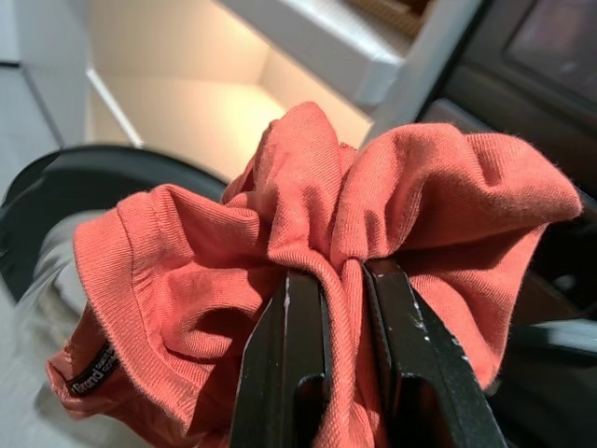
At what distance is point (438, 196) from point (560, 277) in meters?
0.217

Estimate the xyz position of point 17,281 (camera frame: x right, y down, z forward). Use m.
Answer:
(-0.308, 0.061, 0.402)

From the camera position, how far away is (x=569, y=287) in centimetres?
24.4

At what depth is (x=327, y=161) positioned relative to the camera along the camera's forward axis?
0.101 meters

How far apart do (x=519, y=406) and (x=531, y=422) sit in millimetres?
13

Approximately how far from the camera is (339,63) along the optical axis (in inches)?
11.15

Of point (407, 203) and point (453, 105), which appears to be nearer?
point (407, 203)

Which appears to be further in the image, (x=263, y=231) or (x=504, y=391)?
(x=504, y=391)

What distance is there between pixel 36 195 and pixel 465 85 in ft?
1.273

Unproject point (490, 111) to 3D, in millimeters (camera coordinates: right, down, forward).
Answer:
(140, -83, 263)

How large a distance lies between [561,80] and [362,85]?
12.7 centimetres

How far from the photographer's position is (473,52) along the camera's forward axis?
0.867 feet

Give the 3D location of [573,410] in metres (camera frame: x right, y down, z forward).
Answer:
(0.196, 0.129, 0.256)

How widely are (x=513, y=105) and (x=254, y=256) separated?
235 millimetres

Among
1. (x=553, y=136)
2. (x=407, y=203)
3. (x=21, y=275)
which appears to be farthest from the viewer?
(x=21, y=275)

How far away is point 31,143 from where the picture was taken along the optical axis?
1.058 metres

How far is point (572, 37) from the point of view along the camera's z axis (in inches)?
8.70

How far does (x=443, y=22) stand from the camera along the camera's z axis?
263 millimetres

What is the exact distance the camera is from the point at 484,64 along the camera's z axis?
26.0 centimetres

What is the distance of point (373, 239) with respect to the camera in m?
0.098

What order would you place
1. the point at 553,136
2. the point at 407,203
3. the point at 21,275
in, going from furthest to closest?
the point at 21,275, the point at 553,136, the point at 407,203

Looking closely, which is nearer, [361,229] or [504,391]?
[361,229]

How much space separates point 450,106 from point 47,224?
0.383 meters
